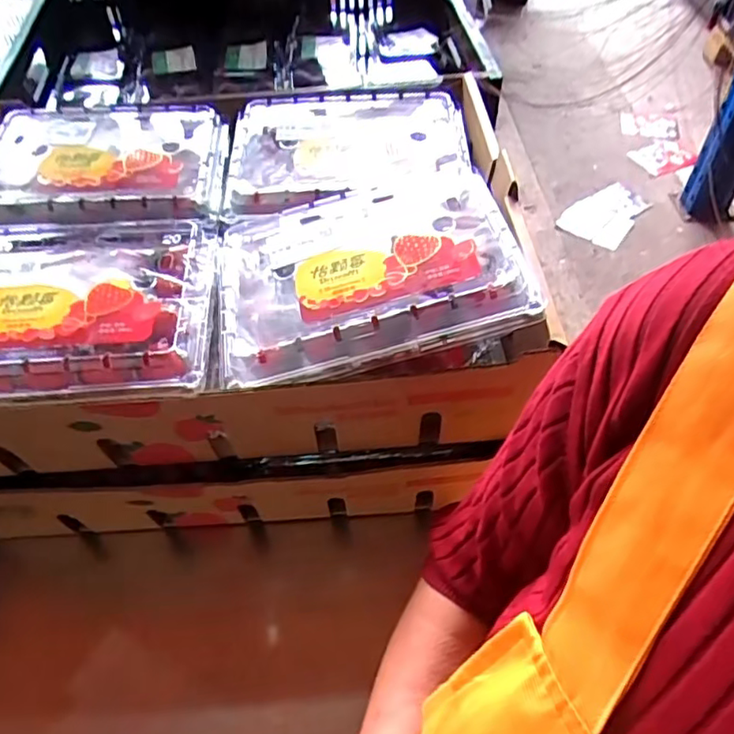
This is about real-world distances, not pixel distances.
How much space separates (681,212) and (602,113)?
679 millimetres

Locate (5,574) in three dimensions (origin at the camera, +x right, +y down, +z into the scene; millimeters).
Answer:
(-350, 201, 588)

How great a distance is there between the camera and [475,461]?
0.516 m

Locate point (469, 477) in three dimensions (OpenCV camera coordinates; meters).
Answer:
(0.090, 0.097, 0.533)

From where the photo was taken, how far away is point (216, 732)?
0.492 m

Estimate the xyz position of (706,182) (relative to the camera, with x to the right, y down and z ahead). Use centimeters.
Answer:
(103.5, -56.1, 184.7)

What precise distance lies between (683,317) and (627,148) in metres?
2.257

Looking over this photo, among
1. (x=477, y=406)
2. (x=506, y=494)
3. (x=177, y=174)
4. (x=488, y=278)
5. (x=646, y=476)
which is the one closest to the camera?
(x=646, y=476)

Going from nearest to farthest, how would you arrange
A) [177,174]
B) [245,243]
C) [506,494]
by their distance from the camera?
[506,494] → [245,243] → [177,174]

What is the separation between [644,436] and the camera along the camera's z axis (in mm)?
210

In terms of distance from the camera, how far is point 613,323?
0.242 meters

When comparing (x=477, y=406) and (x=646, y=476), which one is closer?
(x=646, y=476)

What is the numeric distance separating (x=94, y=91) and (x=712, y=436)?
35.01 inches

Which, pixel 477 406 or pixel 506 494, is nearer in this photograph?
pixel 506 494

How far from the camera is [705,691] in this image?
0.178 m

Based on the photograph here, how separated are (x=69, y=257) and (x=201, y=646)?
1.166 feet

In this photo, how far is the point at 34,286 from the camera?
1.551ft

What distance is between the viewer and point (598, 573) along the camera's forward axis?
8.35 inches

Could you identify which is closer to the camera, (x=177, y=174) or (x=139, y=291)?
(x=139, y=291)

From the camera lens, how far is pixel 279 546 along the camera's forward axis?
0.610m

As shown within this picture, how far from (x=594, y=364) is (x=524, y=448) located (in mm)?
68

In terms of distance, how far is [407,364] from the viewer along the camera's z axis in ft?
1.429

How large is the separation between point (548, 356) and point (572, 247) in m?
1.574
